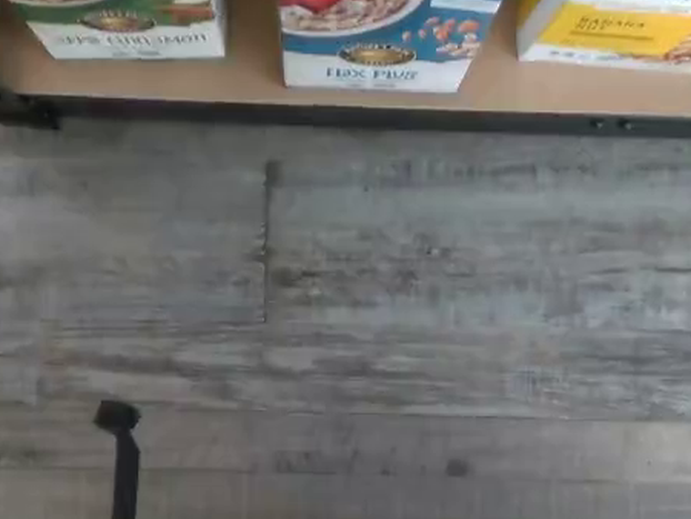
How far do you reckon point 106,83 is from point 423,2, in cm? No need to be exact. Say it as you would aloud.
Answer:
Twenty-six centimetres
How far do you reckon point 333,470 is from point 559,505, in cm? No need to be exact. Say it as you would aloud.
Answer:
Eighteen centimetres
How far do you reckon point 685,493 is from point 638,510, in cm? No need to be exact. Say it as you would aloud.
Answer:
Four centimetres
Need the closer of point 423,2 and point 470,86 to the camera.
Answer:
Point 423,2
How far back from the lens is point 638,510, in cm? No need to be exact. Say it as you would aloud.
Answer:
Seventy-three centimetres
